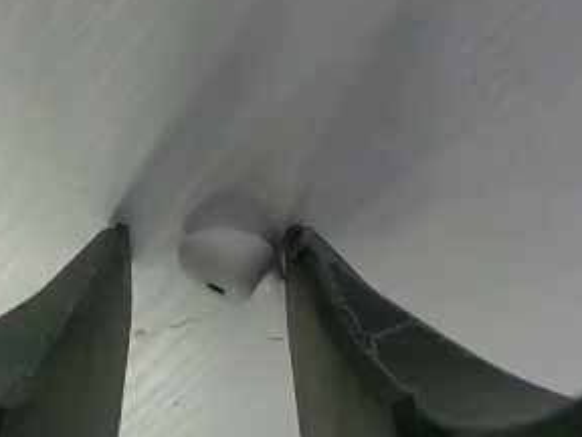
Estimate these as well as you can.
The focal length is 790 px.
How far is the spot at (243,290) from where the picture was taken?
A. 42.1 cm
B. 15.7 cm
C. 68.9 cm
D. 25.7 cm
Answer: B. 15.7 cm
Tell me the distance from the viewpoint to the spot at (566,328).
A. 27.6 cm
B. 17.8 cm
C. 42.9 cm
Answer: B. 17.8 cm
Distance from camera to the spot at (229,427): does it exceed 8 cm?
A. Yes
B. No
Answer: A. Yes
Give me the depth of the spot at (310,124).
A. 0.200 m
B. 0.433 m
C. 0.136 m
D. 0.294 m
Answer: C. 0.136 m
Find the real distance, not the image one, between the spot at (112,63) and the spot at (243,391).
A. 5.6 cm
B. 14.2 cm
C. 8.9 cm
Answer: C. 8.9 cm
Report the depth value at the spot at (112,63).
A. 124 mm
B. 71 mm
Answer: A. 124 mm
